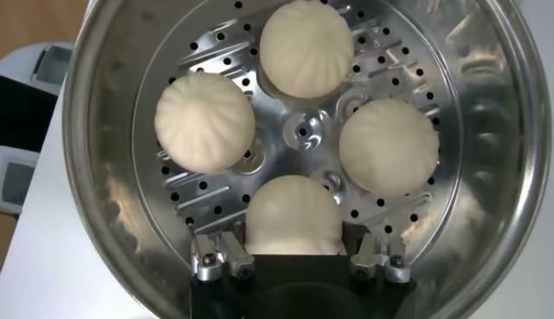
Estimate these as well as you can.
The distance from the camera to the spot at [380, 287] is 0.141 m.
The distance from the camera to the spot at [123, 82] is 0.217 m.
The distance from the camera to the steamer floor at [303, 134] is 0.244 m.
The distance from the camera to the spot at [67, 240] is 0.368 m.
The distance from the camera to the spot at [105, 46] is 0.184 m.
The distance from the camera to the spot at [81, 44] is 0.171 m.
